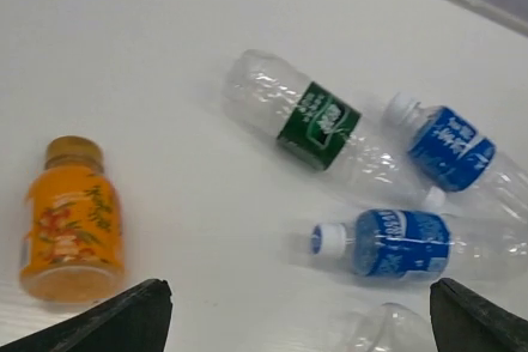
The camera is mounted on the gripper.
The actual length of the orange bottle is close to 5 in.
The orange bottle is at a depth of 11 in.
